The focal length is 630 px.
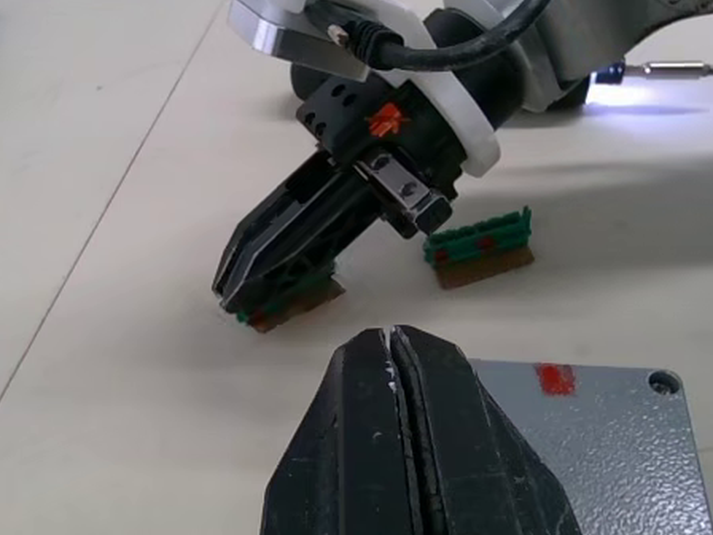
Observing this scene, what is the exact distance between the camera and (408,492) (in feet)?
0.201

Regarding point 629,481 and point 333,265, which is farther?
point 333,265

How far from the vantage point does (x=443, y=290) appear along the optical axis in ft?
0.892

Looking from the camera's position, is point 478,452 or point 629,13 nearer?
point 478,452

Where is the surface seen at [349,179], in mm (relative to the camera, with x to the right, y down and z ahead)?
(-3, -32, 234)

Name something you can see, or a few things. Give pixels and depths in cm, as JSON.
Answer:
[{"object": "lid", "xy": [607, 467], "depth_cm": 15.3}]

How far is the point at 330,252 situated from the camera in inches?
9.77

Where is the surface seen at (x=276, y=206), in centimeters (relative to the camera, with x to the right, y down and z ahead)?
(-3.2, -2.4, 24.9)

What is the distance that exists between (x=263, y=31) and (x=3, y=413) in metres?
0.196

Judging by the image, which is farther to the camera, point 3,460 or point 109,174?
point 109,174

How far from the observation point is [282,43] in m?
0.200

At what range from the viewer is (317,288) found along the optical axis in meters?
0.272

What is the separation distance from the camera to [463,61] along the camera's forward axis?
17.6 centimetres

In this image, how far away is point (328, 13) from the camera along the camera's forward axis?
0.190 meters

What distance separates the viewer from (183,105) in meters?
0.419

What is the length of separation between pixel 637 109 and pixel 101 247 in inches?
11.84

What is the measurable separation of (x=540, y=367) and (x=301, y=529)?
0.127 m

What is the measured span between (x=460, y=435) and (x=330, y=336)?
198mm
